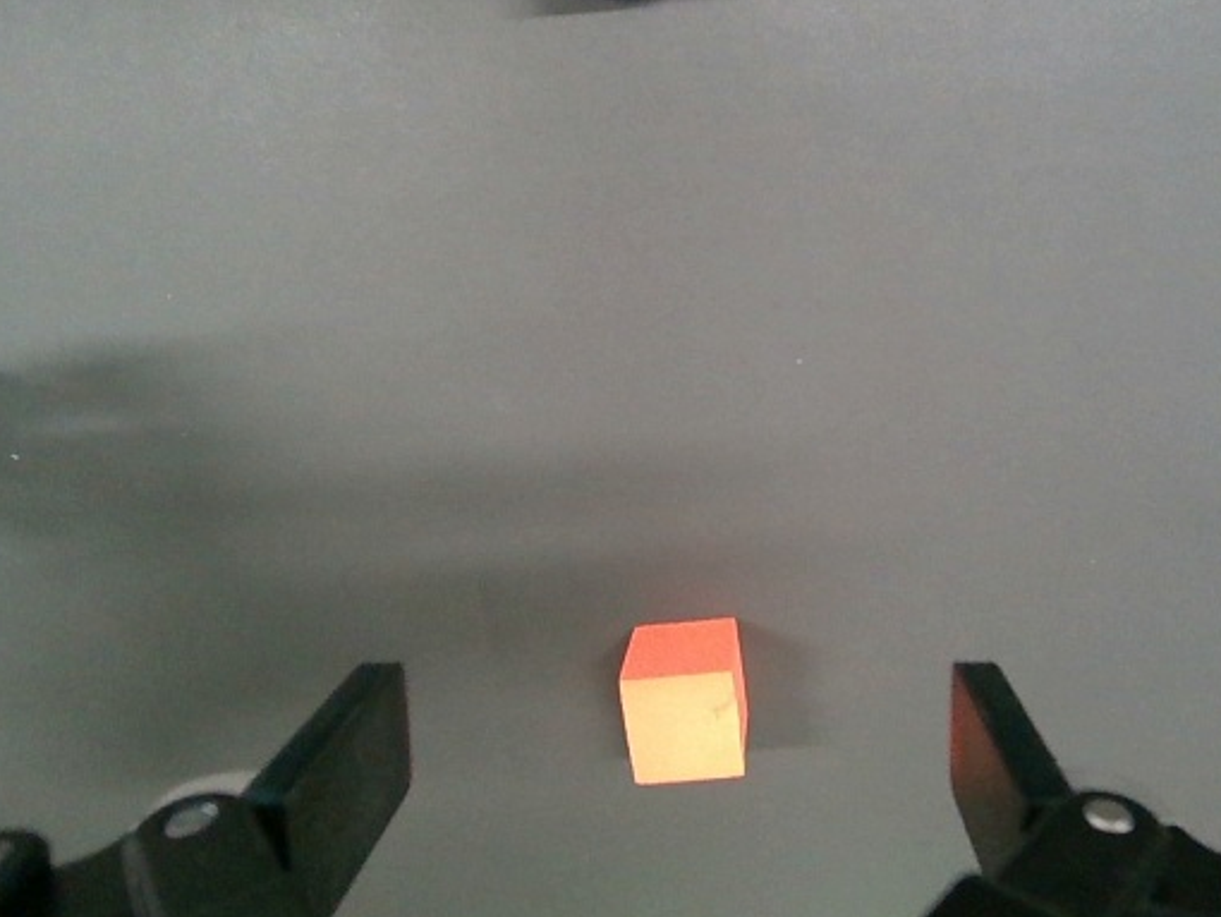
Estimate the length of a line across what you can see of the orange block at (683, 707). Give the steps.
Real span ≈ 8.4 cm
Endpoints: (677, 624), (690, 781)
Span in pixels = √((690 - 677)² + (781 - 624)²) = 158 px
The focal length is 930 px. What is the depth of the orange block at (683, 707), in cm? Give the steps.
Depth = focal length × real span / span in pixels = 930 × 8.4 / 158 = 49.4 cm
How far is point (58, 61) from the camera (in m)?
0.491
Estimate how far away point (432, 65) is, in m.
0.484
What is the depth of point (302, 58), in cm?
48.6
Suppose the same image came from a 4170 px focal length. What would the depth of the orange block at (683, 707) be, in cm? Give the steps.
Depth = focal length × real span / span in pixels = 4170 × 8.4 / 158 = 221.7 cm
